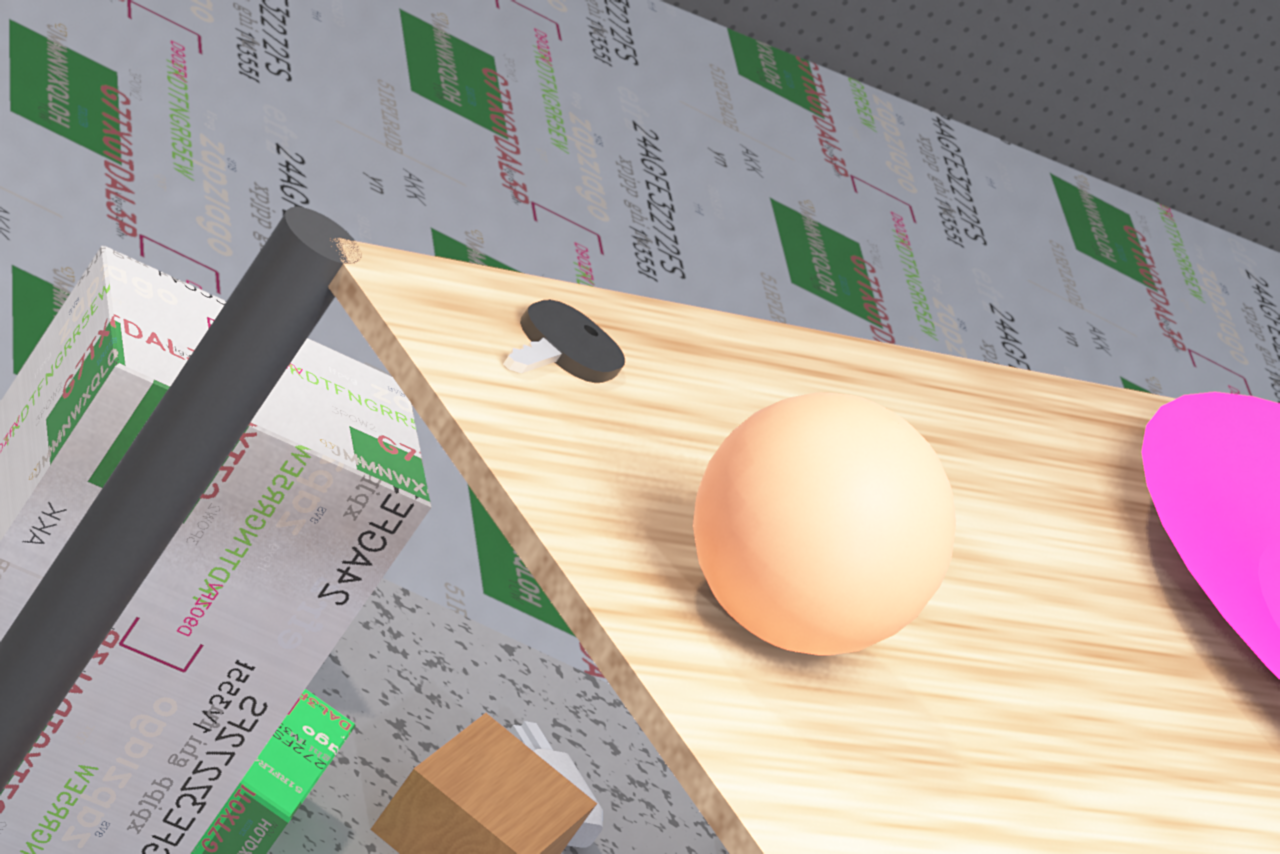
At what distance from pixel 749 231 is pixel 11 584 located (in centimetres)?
318.2

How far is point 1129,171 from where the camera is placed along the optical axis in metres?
5.207

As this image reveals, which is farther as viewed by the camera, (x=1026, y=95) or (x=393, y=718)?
(x=1026, y=95)

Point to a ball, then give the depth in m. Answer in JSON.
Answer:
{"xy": [824, 523], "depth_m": 1.153}

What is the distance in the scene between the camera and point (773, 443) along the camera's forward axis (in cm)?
116.2

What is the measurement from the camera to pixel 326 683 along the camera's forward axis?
67.51 inches

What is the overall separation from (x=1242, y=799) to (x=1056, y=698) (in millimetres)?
52

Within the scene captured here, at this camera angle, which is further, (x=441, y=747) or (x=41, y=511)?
(x=441, y=747)

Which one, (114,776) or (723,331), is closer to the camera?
(723,331)

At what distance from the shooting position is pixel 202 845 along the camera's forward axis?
1585 millimetres

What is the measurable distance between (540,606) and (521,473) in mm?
2656

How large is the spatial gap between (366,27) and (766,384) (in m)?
3.215

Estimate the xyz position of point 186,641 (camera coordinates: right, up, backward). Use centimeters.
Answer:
(-12.1, -5.7, -145.7)

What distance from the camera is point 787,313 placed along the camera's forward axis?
4510mm

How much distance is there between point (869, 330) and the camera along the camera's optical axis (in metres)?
4.581

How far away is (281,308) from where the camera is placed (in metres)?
1.222

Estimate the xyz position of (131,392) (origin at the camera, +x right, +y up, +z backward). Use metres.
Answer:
(-0.132, 0.009, -1.412)

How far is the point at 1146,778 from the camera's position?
1.242 metres
